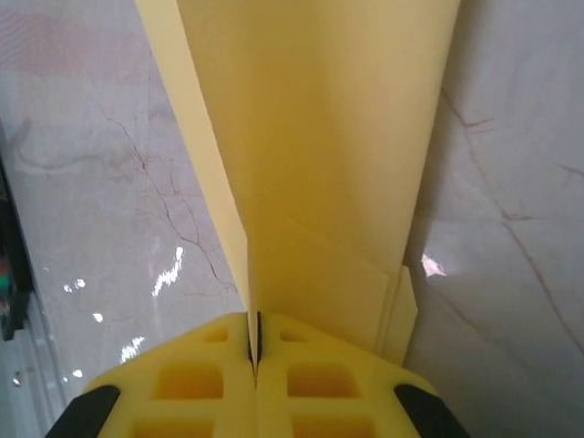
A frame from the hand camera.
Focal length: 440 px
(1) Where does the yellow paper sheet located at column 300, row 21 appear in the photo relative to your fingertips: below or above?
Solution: above
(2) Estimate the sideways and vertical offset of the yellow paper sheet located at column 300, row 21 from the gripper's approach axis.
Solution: right by 0.8 cm and up by 6.2 cm
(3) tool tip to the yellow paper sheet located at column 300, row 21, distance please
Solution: 6.5 cm
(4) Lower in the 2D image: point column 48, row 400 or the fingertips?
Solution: point column 48, row 400
